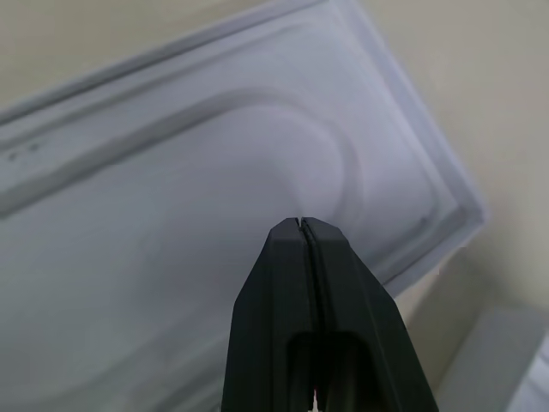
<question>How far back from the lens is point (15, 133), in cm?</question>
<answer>8.7</answer>
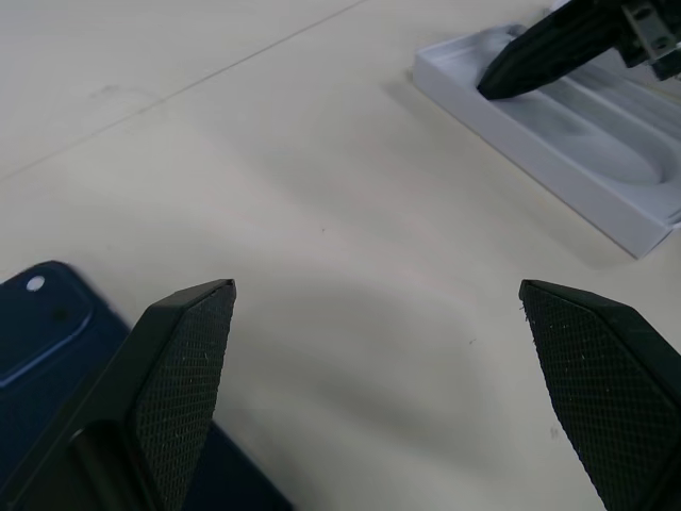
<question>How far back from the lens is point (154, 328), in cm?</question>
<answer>6.9</answer>
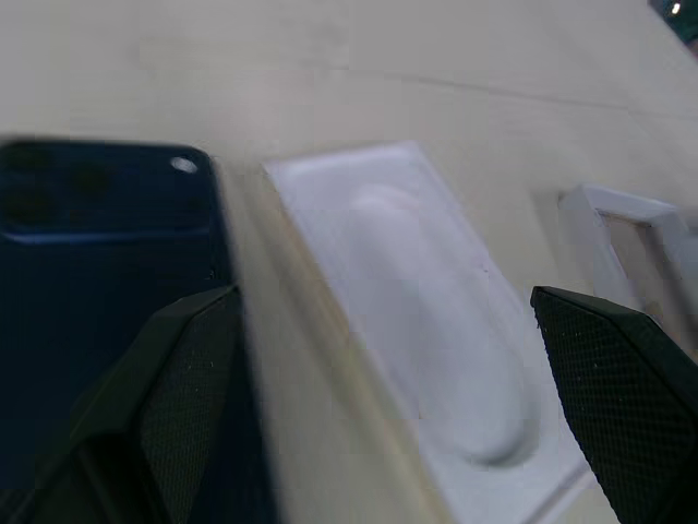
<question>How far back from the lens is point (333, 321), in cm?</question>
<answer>15.3</answer>
